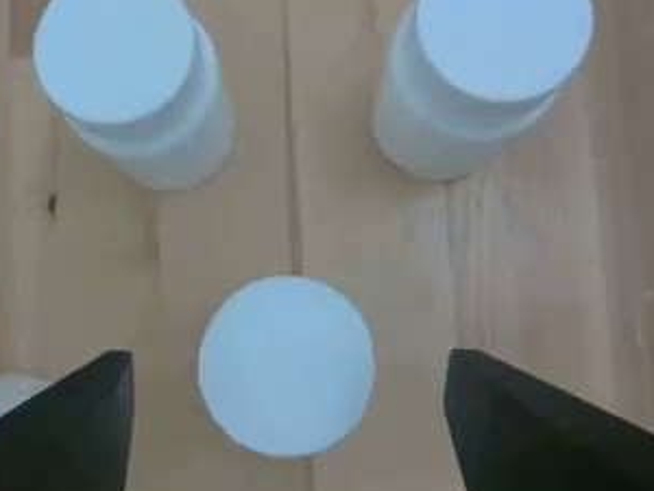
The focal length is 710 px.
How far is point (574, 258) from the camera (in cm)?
20.6
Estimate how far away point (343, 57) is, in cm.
21.9
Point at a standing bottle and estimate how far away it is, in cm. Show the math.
Location: (284, 365)
Edge pixels: (286, 276), (286, 457)
Size in pixels = 457 - 276 = 181 px
Physical size ≈ 3.6 cm
Distance from the camera = focal length · physical size / size in pixels = 710 · 3.6 / 181 = 14.1 cm
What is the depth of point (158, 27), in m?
0.153
